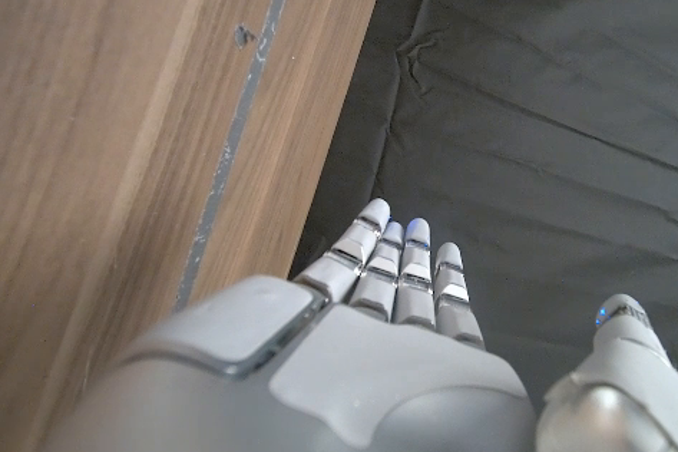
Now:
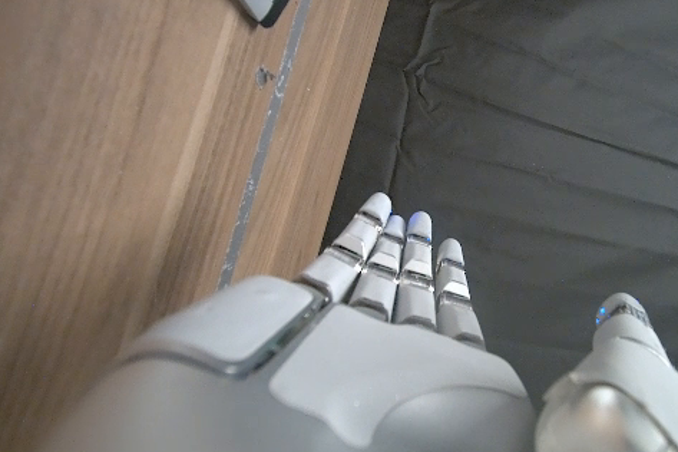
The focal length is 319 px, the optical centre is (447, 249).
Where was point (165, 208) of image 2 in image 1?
[127, 167]
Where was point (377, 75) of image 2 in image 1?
[369, 54]
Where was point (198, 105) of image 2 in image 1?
[167, 56]
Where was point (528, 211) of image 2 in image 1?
[517, 203]
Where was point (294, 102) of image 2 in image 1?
[278, 70]
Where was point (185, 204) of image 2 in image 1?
[151, 165]
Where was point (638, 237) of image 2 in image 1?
[624, 234]
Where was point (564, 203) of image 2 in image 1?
[553, 196]
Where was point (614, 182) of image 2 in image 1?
[603, 178]
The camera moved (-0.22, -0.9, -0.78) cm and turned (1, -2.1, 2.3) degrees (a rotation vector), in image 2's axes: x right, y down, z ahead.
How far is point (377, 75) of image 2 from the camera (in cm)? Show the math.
In image 1: (369, 54)
Lens distortion: small, but non-square pixels can throw off triangulation
Depth by eye ≈ 54.7 cm
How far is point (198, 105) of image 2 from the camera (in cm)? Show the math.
In image 1: (167, 56)
Lens distortion: small, but non-square pixels can throw off triangulation
Depth by eye ≈ 18.6 cm
